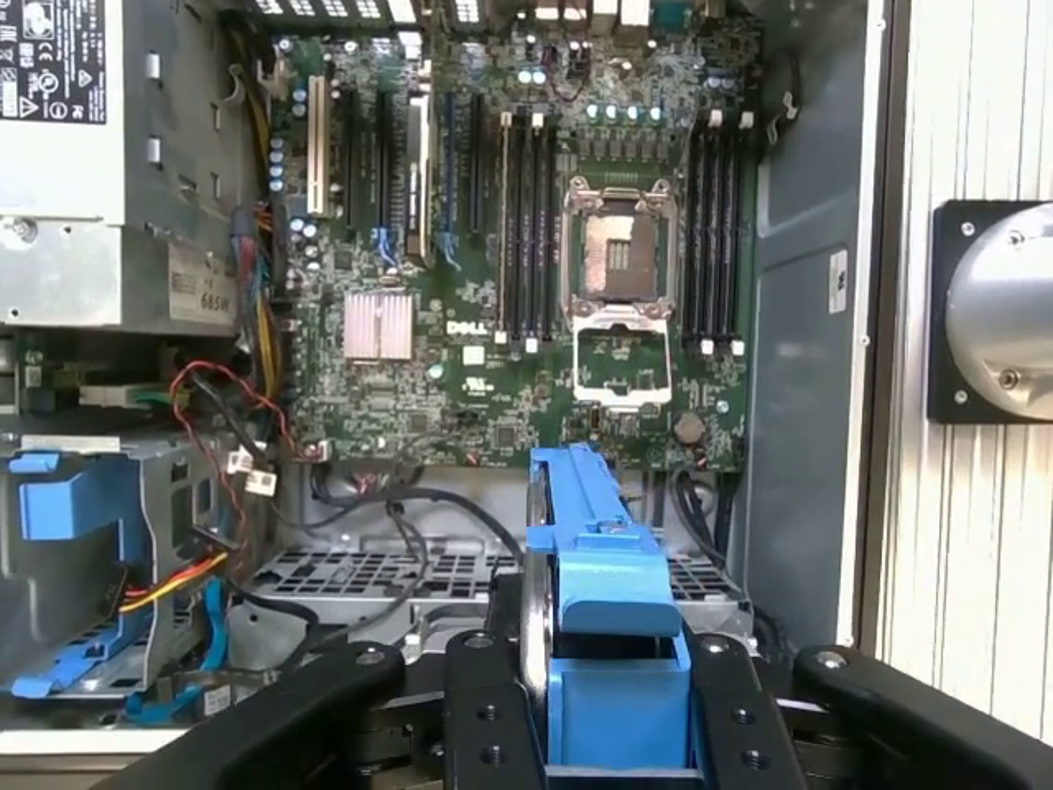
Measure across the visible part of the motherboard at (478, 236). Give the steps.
Real size ~ 31.5 cm
Edges: (274, 233), (750, 240)
Apparent size = sqrt((750 - 274)**2 + (240 - 233)**2) = 476 px
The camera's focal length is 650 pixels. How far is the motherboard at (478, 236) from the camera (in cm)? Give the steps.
Depth = focal length * real size / apparent size = 650 * 31.5 / 476 = 43.0 cm
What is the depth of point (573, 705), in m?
0.093
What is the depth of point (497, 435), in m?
0.437
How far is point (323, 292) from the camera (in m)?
0.424
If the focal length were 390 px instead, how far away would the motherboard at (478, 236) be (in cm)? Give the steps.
Depth = focal length * real size / apparent size = 390 * 31.5 / 476 = 25.8 cm
